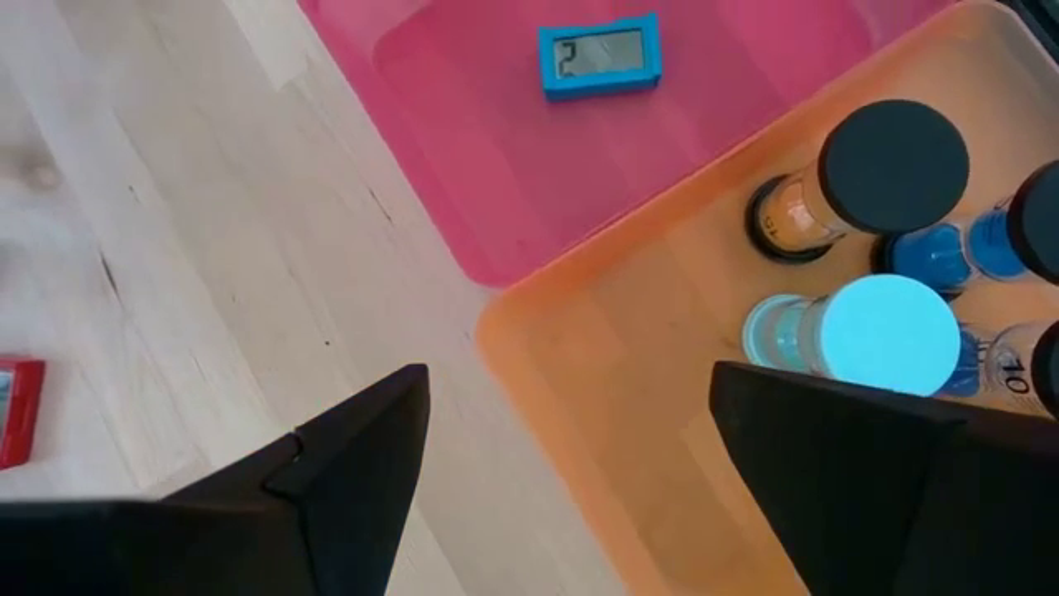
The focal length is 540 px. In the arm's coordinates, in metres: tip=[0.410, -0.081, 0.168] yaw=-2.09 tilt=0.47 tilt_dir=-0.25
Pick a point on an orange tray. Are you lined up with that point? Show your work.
Orange tray: at (664, 413)
Spot straight below the gripper: (592, 363)
Error right in the picture ≈ 0.037 m
Error up in the picture ≈ -0.026 m
Picture right, in the arm's axes = (cos(yaw), sin(yaw)) = (cos(-2.09), sin(-2.09)) = (-0.496, -0.868)
Picture up, in the arm's axes = (-sin(yaw), cos(yaw)) = (0.868, -0.496)
Move = error right × picture right + error up × picture up = 0.037 × (-0.496, -0.868) + (-0.026) × (0.868, -0.496) = (-0.041, -0.019) m
Target = tip + move = (0.410, -0.081) + (-0.041, -0.019) = (0.369, -0.100) m
Length of the move = √((-0.041)² + (-0.019)²) = 0.045 m
Lined up (within 0.02 m)? 0.045 ≥ 0.02, so no
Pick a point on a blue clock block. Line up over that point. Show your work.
Blue clock block: at (599, 53)
Spot straight below the gripper: (592, 363)
Error right in the picture ≈ 0.006 m
Error up in the picture ≈ 0.163 m
Picture right, in the arm's axes = (cos(yaw), sin(yaw)) = (cos(-2.09), sin(-2.09)) = (-0.496, -0.868)
Picture up, in the arm's axes = (-sin(yaw), cos(yaw)) = (0.868, -0.496)
Move = error right × picture right + error up × picture up = 0.006 × (-0.496, -0.868) + 0.163 × (0.868, -0.496) = (0.139, -0.086) m
Target = tip + move = (0.410, -0.081) + (0.139, -0.086) = (0.549, -0.167) m
Length of the move = √(0.139² + (-0.086)²) = 0.163 m
Lined up to begin with (within 0.02 m)? 0.163 ≥ 0.02, so no
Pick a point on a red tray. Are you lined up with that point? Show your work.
Red tray: at (447, 100)
Spot straight below the gripper: (592, 363)
Error right in the picture ≈ -0.081 m
Error up in the picture ≈ 0.148 m
Picture right, in the arm's axes = (cos(yaw), sin(yaw)) = (cos(-2.09), sin(-2.09)) = (-0.496, -0.868)
Picture up, in the arm's axes = (-sin(yaw), cos(yaw)) = (0.868, -0.496)
Move = error right × picture right + error up × picture up = -0.081 × (-0.496, -0.868) + 0.148 × (0.868, -0.496) = (0.169, -0.003) m
Target = tip + move = (0.410, -0.081) + (0.169, -0.003) = (0.579, -0.084) m
Length of the move = √(0.169² + (-0.003)²) = 0.169 m
Lined up (within 0.02 m)? 0.169 ≥ 0.02, so no
